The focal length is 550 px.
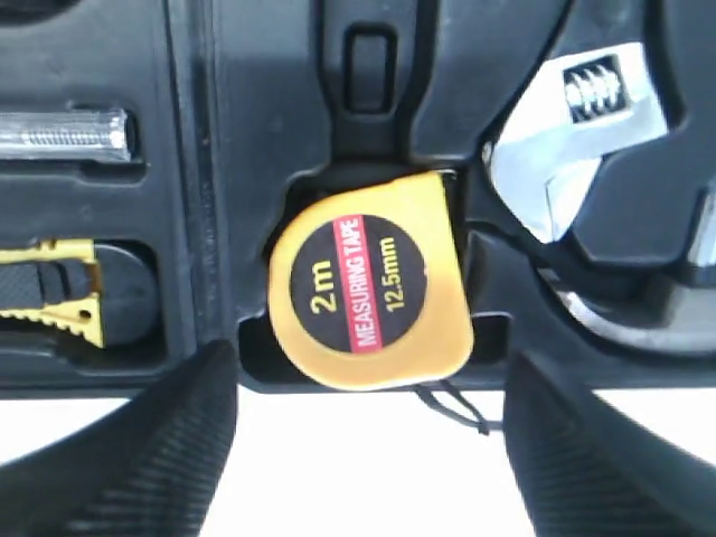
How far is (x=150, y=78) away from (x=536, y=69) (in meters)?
0.10

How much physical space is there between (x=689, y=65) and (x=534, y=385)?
110 millimetres

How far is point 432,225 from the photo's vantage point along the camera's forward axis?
164 millimetres

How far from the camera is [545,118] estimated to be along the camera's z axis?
15.9cm

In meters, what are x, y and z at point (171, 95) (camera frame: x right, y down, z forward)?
(-0.048, -0.039, 0.145)

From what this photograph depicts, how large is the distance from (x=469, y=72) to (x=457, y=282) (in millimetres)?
60

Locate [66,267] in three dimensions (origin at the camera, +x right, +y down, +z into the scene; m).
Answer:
(-0.089, 0.007, 0.170)

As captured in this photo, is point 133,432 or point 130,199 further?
point 130,199

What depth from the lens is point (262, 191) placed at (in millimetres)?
158

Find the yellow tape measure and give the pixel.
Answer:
(365, 294)

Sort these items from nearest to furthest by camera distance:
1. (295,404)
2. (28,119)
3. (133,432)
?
(133,432), (28,119), (295,404)

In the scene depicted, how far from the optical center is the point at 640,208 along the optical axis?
0.574 ft

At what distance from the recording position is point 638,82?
0.518 ft

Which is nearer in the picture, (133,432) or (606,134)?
(133,432)

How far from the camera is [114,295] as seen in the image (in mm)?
177

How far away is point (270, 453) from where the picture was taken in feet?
0.75

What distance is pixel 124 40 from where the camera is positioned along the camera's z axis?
0.14 metres

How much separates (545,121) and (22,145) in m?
0.14
